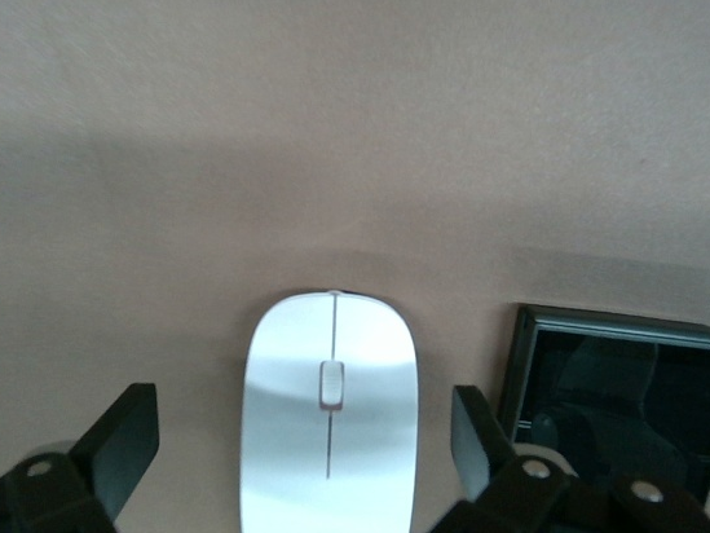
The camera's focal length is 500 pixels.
The gap from the gripper tips to the white mouse at x=327, y=419 is around one centimetre.
Aligning the TCP with the phone at x=622, y=399 requires a shift to the right.
